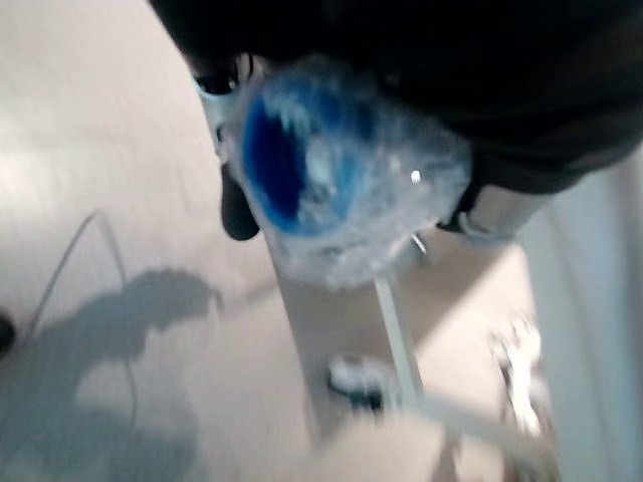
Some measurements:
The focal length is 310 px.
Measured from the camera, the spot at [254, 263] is 0.554 metres away.
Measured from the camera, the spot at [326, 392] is 0.643 metres away.
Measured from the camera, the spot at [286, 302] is 0.592 metres away.
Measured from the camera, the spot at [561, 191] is 0.076 metres away.
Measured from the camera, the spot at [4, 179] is 0.361 metres away.
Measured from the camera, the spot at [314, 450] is 0.618 metres away.
